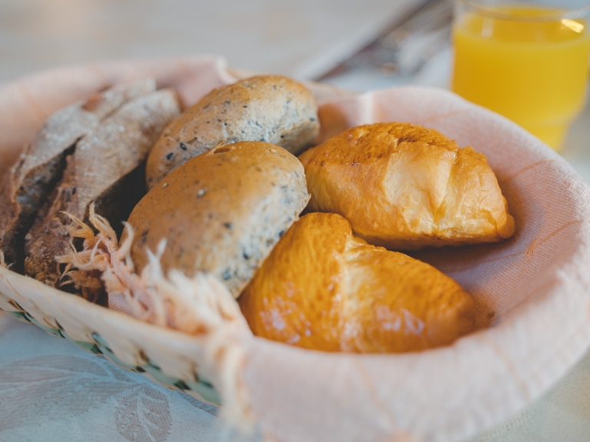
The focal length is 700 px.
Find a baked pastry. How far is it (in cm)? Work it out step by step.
Location: (351, 294)
Edge pixels: (252, 279), (474, 314)
Size in the image = sqrt((474 - 252)^2 + (314 - 279)^2) = 225 px
Real size ≈ 8.0 cm
Depth = focal length * real size / size in the image = 700 * 8.0 / 225 = 24.9 cm
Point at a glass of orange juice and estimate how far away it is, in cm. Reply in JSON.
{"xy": [526, 47], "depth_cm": 38.4}
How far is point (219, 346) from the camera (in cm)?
21.7
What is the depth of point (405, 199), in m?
0.273
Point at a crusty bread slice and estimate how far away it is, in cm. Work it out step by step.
Location: (98, 179)
Edge pixels: (28, 274), (166, 89)
Size in the image = sqrt((166 - 28)^2 + (274 - 89)^2) = 231 px
Real size ≈ 10.2 cm
Depth = focal length * real size / size in the image = 700 * 10.2 / 231 = 30.9 cm
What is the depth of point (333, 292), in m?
0.249
